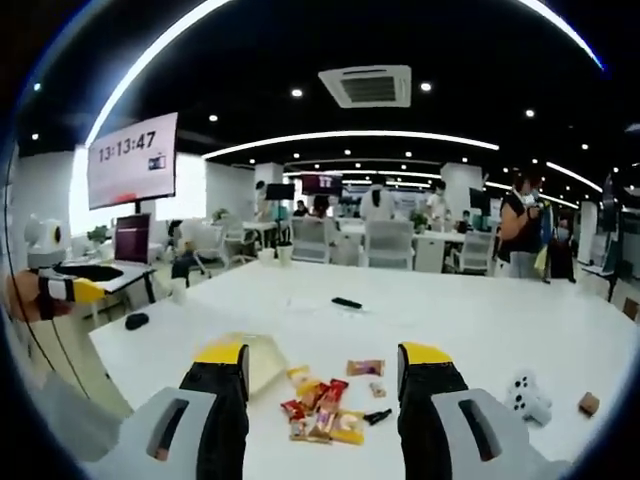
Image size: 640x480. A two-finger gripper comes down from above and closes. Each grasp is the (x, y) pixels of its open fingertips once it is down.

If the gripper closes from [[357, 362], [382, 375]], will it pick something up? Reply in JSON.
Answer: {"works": false, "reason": "slips"}

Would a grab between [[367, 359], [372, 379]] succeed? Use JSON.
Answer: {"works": true}

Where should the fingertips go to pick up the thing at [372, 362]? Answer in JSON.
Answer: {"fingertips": [[365, 358], [368, 379]]}

